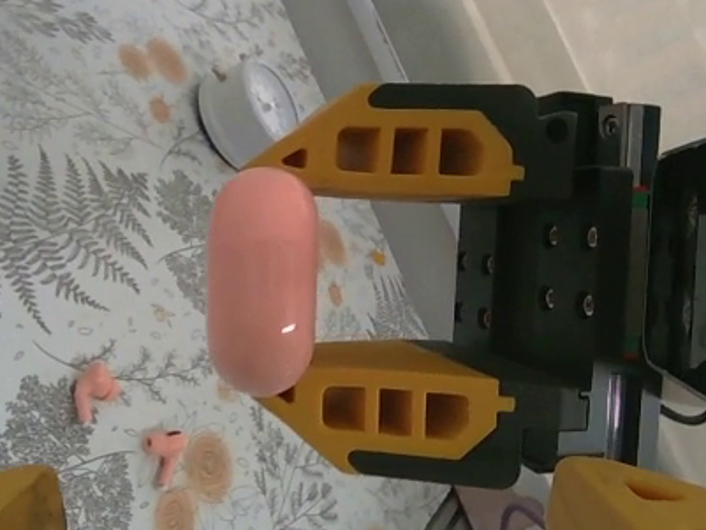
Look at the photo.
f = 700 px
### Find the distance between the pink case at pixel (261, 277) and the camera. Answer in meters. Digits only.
0.122

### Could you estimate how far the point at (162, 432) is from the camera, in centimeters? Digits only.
38.1

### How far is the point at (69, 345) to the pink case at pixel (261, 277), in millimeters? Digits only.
263

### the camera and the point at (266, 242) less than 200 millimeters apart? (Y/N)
Y

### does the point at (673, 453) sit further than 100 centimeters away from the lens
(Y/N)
N

